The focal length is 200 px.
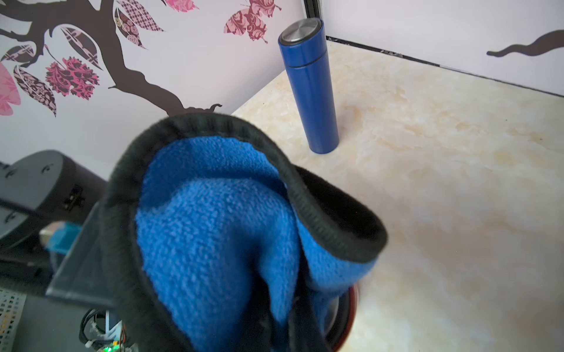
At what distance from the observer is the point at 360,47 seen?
1.868 ft

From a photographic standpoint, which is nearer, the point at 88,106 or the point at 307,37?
the point at 307,37

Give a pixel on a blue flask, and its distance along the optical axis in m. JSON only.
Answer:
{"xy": [307, 85], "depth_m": 0.294}

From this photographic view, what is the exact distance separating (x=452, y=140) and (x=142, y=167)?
0.47 m

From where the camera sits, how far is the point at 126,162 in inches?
2.62

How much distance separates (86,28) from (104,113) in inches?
6.61

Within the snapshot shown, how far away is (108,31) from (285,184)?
1.874 ft

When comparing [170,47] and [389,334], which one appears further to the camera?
[170,47]

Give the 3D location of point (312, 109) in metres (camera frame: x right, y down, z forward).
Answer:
(0.063, -0.093, 0.328)

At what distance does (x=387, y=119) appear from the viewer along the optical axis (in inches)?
16.88

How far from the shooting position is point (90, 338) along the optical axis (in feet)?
1.20

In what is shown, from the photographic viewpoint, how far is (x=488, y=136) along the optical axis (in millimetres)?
339

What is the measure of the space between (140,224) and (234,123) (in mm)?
47

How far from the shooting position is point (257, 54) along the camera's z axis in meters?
0.61

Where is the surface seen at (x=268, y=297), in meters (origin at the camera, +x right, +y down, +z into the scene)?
(-0.003, 0.047, 0.077)

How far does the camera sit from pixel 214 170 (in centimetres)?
7.8

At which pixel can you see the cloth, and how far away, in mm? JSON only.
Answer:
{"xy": [214, 229], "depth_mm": 68}

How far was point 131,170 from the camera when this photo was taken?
0.218 feet

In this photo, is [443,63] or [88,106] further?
[88,106]
